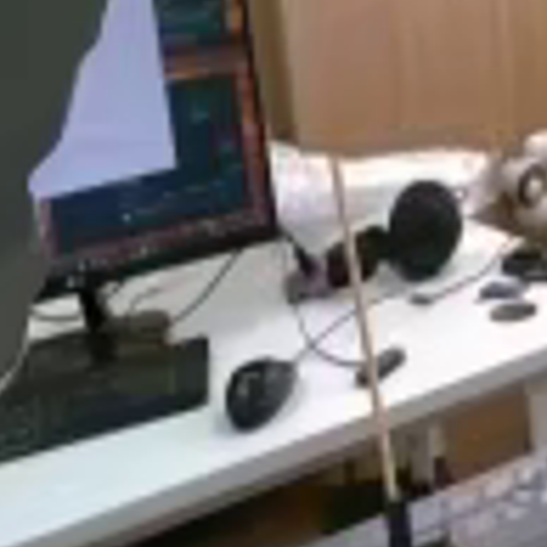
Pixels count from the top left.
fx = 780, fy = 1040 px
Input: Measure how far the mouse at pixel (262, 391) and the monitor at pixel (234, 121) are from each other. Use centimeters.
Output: About 34.9 cm.
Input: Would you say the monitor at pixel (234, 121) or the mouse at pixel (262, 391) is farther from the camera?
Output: The monitor, it's more distant.
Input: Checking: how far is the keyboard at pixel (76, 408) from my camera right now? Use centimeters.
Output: Estimated at 88.7 cm.
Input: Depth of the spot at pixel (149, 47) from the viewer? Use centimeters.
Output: 103.4 cm.
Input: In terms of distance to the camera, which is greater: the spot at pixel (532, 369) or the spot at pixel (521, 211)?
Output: The spot at pixel (521, 211) is farther.
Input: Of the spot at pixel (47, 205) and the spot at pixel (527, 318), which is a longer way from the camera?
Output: the spot at pixel (47, 205)
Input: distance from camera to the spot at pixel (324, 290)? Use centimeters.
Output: Approximately 111.4 cm.
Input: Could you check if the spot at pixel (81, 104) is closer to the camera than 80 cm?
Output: no
